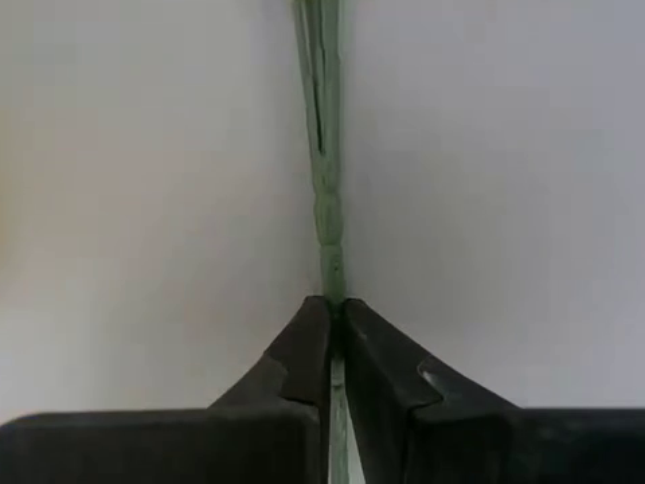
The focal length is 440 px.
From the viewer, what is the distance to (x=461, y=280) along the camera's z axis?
10.9 cm

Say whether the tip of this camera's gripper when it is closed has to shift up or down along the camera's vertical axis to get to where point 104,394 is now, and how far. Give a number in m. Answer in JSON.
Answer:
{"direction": "down", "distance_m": 0.021}

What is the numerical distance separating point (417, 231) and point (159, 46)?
78mm

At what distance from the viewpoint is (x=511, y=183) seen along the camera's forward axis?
10.6cm

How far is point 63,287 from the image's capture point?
0.11 meters

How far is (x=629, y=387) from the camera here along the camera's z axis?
11.2 cm

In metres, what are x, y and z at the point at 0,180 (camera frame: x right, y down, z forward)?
(-0.084, -0.016, 0.108)

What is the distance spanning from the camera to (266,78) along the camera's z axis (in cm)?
10.4

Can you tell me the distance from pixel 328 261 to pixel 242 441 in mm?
74

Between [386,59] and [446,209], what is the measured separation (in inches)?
1.50

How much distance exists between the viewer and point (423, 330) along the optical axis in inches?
4.37

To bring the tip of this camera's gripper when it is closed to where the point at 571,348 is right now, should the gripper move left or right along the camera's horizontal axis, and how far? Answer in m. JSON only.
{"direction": "right", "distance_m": 0.058}

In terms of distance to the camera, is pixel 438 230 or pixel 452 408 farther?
pixel 438 230

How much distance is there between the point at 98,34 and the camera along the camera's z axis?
10.4 centimetres

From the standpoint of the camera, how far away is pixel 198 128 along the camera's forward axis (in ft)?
0.35

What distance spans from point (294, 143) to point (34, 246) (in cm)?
7.4

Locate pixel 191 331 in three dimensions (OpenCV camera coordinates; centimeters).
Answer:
(-3.4, 2.3, 11.1)

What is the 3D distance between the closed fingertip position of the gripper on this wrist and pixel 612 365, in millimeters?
69

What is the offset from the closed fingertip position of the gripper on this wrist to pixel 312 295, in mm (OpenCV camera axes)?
(-6, -7, -1)

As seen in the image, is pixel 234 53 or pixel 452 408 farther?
pixel 234 53

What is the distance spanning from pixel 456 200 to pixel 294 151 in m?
0.04

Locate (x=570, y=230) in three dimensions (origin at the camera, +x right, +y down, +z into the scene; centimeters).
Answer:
(5.9, -0.3, 10.7)

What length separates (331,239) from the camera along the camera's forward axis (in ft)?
0.35

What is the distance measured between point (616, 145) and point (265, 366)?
95 mm
